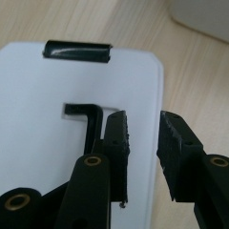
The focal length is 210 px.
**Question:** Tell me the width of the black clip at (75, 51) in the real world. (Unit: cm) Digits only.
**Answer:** 1.9

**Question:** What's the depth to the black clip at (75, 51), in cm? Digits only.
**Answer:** 20.9

